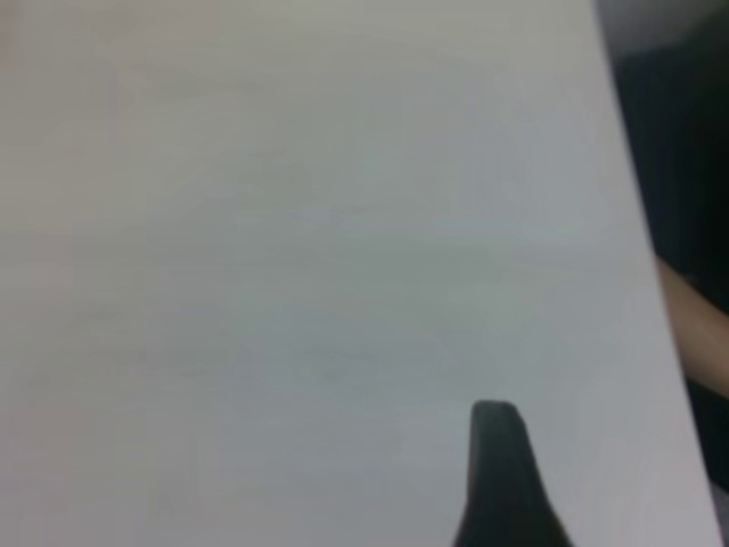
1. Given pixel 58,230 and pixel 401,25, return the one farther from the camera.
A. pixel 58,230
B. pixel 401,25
B
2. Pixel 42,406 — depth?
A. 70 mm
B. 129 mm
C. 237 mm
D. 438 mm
D
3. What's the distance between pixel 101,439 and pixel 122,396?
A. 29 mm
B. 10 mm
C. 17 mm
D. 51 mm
A
